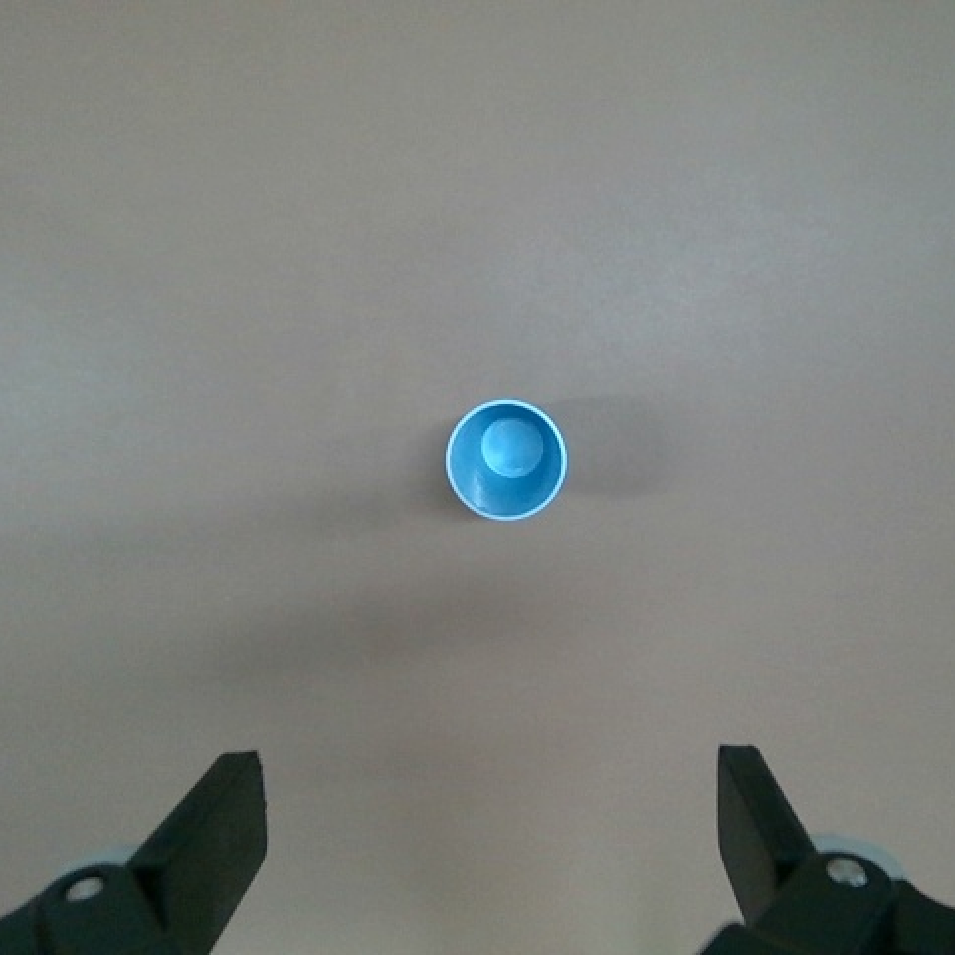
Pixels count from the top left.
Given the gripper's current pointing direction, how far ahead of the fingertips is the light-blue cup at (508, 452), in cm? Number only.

43.6

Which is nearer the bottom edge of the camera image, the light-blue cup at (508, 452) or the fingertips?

the fingertips

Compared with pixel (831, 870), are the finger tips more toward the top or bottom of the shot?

top

